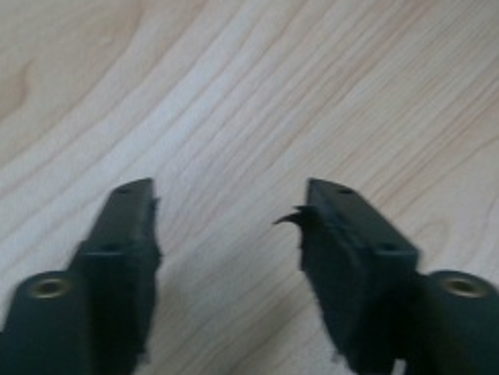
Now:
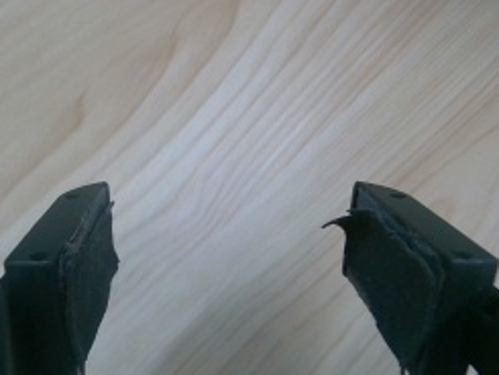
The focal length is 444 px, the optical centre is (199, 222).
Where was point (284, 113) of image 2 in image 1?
[266, 105]
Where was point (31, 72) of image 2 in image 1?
out of view
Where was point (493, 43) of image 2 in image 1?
[491, 45]
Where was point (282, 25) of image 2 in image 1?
[265, 2]
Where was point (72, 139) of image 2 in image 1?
[13, 118]
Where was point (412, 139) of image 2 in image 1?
[406, 146]
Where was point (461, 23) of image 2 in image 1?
[458, 19]
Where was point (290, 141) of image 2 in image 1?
[273, 139]
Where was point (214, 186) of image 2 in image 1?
[185, 187]
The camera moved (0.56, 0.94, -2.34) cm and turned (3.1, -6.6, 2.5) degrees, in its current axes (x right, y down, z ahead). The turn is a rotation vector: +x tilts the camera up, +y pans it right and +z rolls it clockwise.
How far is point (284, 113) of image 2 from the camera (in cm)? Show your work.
Same point in image 1: (266, 105)
Lens distortion: small
Corrected for the turn = (266, 105) rotated by (-3.1, 6.6, -2.5) degrees = (313, 124)
Shift in x = 313 - 284 = 29 px
Pixels from centre = 313 - 199 = 114 px
Depth = (focal length * move right - pixels from centre * move ahead) / shift = (444 * 0.56 - 114 * (-2.34)) / 29 = (248.64 - (-266.76)) / 29 = 515.4 / 29 = 17.8 cm
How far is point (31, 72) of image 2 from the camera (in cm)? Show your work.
Same point in image 1: out of view, so can't triangulate
Estimated depth ≈ 19.9 cm
